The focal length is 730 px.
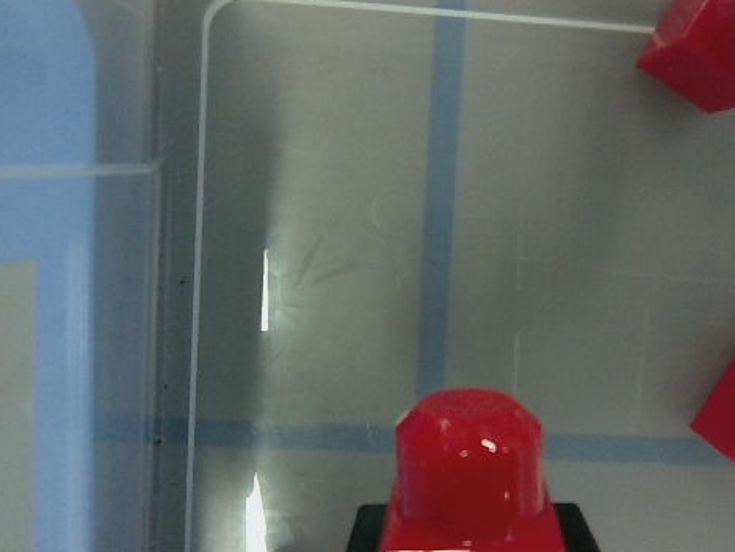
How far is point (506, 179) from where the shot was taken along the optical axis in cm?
24.1

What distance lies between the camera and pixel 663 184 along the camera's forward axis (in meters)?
0.239

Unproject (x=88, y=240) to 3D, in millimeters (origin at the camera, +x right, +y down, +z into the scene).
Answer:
(-78, -10, 209)

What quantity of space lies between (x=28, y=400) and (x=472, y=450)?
4.51 inches

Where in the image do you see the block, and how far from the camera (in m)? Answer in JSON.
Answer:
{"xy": [467, 535], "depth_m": 0.126}

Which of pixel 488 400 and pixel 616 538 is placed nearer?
pixel 488 400

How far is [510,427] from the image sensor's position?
0.128 metres

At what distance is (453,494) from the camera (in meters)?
0.126

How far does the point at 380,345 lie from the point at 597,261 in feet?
0.261

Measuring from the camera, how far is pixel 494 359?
248 mm

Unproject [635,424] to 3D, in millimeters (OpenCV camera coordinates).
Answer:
(94, 52, 249)

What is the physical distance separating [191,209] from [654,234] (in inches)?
6.12

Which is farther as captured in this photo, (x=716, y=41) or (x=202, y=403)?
(x=202, y=403)

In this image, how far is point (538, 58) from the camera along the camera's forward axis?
23.6cm

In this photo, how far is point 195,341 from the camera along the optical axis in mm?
251

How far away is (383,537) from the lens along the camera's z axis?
13.1 centimetres

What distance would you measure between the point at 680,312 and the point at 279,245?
0.455 feet
